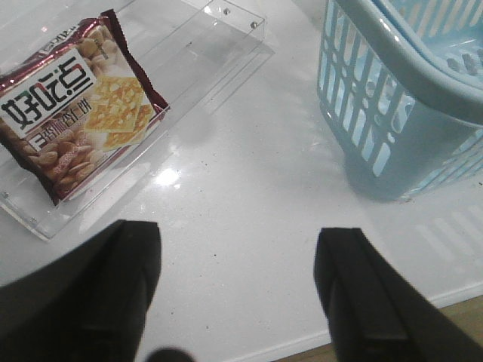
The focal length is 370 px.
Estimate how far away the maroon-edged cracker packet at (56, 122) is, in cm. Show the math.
True size ≈ 13.8 cm
Edges: (11, 154), (139, 65)
Size in pixels = √((139 − 11)² + (154 − 65)²) = 156 px
Distance from the camera = focal length × true size / size in pixels = 370 × 13.8 / 156 = 32.7 cm
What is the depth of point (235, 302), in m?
0.318
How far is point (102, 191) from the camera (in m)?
0.374
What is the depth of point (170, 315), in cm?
31.4
